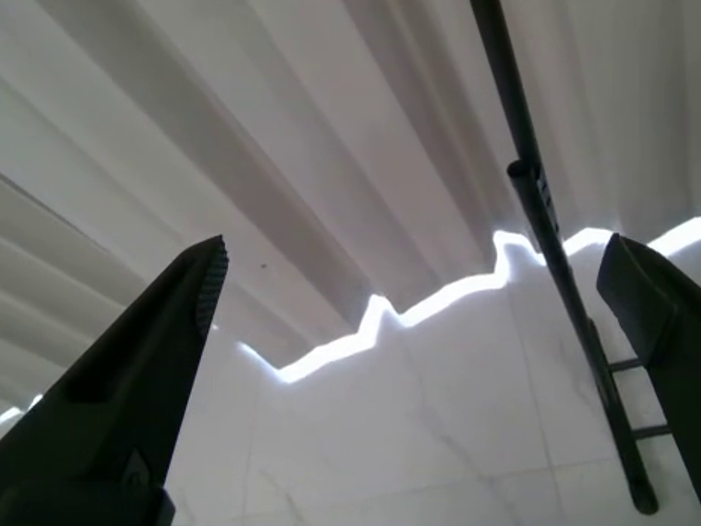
does the point at (440, 428) exceed 32 inches in distance from the camera
Answer yes or no. -> yes
Give an estimate of the distance between the point at (567, 186) and the point at (647, 449). -> Approximately 21.9 inches.
Okay, the point at (647, 449) versus the point at (328, 325): which one's closer to the camera? -> The point at (647, 449) is the nearer one.
